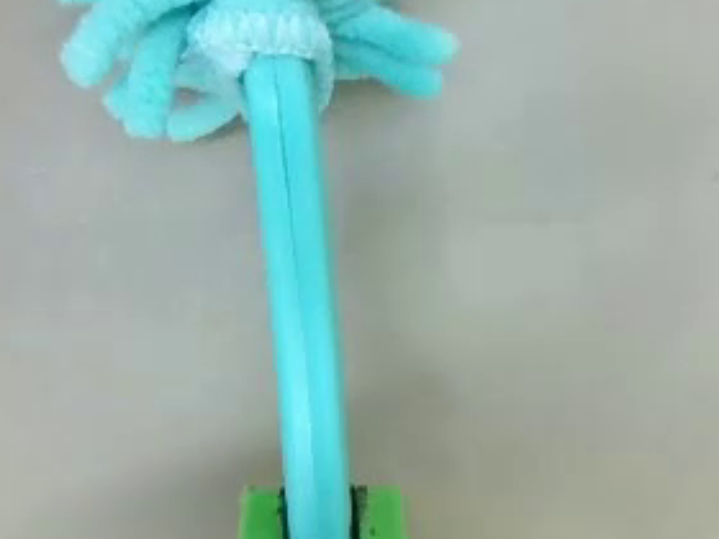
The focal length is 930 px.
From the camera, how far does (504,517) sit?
0.23 meters

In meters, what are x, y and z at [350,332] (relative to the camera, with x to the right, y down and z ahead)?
(-0.002, 0.015, 0.222)

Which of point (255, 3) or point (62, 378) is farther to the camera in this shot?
point (62, 378)

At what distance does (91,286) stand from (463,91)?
10.2 centimetres

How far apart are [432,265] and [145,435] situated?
0.08 meters

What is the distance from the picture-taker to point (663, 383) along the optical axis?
224 mm

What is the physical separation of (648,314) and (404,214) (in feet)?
0.22

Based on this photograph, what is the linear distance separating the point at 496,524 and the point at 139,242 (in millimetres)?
113

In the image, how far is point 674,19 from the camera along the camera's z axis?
0.22 meters

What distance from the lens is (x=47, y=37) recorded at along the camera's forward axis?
215 mm

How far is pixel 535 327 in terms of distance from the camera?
0.22 metres

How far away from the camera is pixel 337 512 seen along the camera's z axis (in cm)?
13.0

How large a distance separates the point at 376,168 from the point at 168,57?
82 millimetres

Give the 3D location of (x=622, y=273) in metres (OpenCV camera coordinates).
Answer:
(0.065, 0.001, 0.222)

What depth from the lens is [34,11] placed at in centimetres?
21.5

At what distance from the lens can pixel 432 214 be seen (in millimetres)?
220

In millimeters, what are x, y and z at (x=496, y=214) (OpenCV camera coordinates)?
(33, -13, 220)

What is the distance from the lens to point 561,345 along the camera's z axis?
22.3cm

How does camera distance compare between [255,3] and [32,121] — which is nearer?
[255,3]

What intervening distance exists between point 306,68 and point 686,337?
0.13 m
